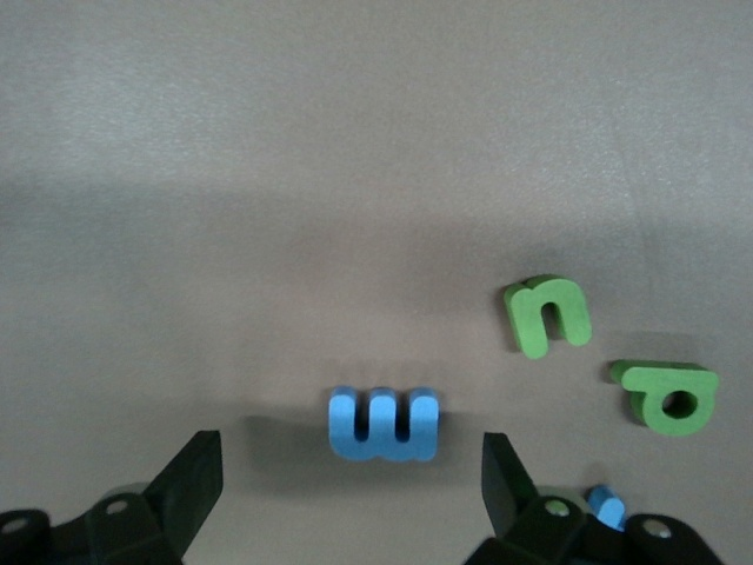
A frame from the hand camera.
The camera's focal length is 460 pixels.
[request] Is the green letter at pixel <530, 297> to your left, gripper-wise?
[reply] Nope
